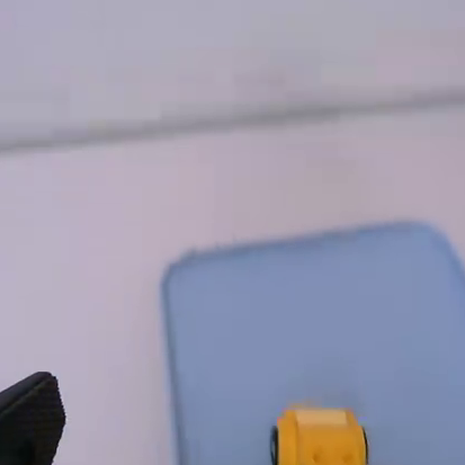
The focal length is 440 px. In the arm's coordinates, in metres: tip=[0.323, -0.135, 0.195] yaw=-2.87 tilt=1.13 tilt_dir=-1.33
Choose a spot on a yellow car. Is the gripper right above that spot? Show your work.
Yellow car: at (319, 446)
Spot straight below the gripper: below the picture
Offset right in the picture ≈ 0.036 m
Offset up in the picture ≈ 0.032 m
Picture right, in the arm's axes = (cos(yaw), sin(yaw)) = (cos(-2.87), sin(-2.87)) = (-0.963, -0.268)
Picture up, in the arm's axes = (-sin(yaw), cos(yaw)) = (0.268, -0.963)
Move = offset right · picture right + offset up · picture up = 0.036 · (-0.963, -0.268) + 0.032 · (0.268, -0.963) = (-0.026, -0.040) m
Goal = tip + move = (0.323, -0.135) + (-0.026, -0.040) = (0.297, -0.175) m
Distance to move = √((-0.026)² + (-0.040)²) = 0.048 m
Lined up (within 0.02 m)? 0.048 ≥ 0.02, so no
